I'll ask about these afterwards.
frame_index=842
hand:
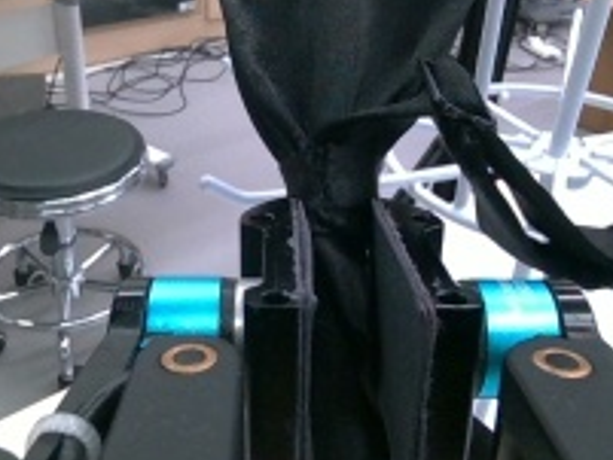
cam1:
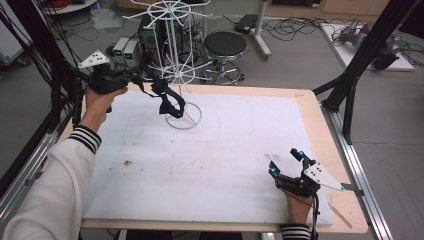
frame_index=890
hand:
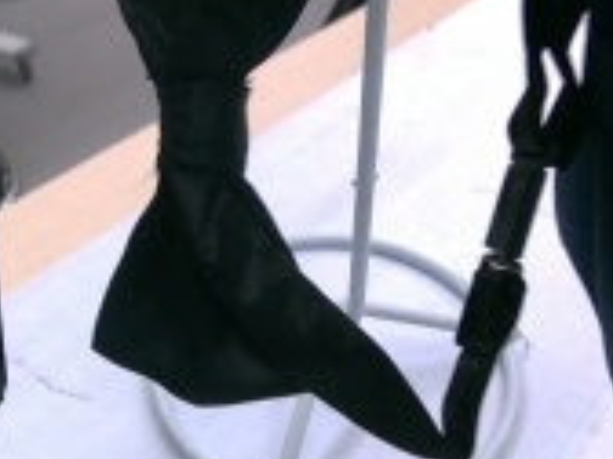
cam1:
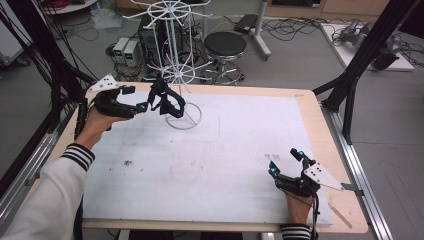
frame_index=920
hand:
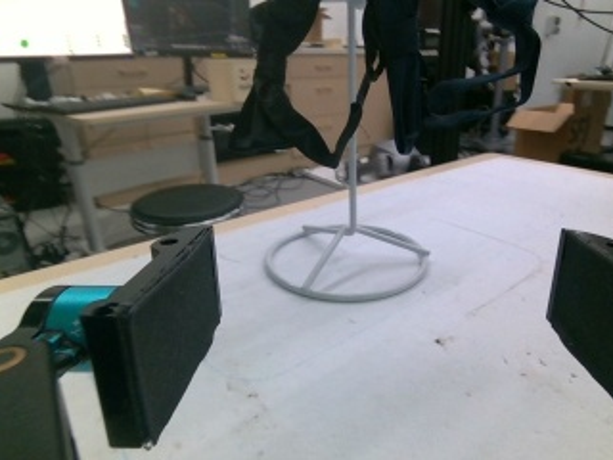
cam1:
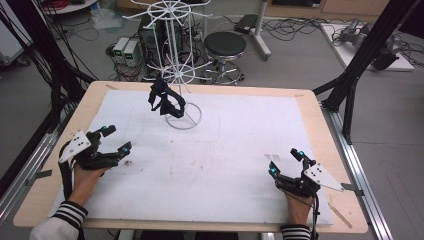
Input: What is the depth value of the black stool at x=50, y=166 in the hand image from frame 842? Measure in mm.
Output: 1024 mm.
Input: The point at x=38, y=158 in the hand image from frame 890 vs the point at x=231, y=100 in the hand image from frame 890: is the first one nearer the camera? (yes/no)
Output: No.
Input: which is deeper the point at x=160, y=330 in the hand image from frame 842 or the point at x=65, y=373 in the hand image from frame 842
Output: The point at x=65, y=373 in the hand image from frame 842.
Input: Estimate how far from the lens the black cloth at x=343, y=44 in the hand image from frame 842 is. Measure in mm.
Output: 94 mm.
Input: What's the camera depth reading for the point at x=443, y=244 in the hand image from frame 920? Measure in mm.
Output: 375 mm.
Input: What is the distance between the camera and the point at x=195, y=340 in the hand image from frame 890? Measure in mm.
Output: 149 mm.
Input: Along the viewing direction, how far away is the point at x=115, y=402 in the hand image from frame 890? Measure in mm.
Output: 284 mm.
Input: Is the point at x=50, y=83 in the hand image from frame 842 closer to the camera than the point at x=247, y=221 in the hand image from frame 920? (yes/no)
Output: No.
